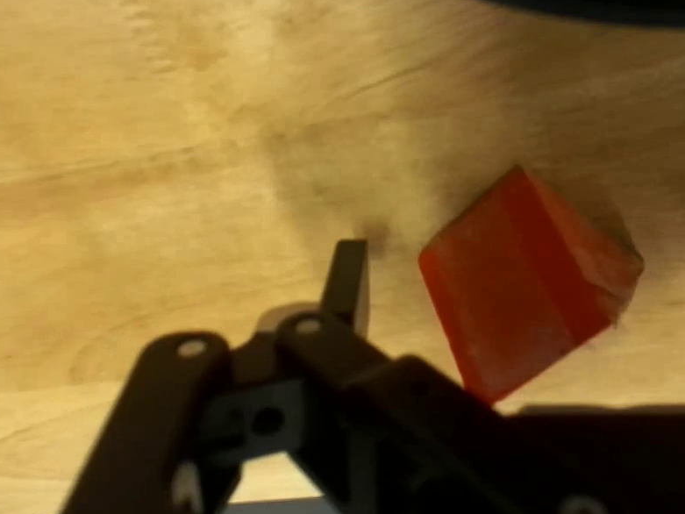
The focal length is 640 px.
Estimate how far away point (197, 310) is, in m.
0.192
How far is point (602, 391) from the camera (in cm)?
19.7
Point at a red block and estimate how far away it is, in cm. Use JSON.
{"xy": [528, 276], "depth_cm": 14.2}
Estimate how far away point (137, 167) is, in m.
0.165
